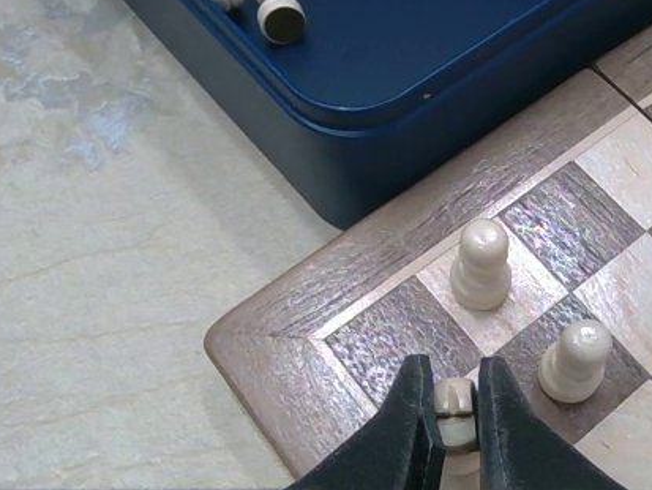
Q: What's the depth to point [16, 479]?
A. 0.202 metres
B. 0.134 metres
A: A
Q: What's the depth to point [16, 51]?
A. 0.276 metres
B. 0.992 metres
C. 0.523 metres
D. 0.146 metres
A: A
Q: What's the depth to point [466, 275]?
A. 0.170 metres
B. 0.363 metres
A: A
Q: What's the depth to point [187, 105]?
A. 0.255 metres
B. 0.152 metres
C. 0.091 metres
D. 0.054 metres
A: A
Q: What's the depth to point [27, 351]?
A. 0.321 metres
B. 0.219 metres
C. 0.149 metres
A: B
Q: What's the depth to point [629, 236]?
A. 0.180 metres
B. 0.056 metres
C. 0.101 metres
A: A
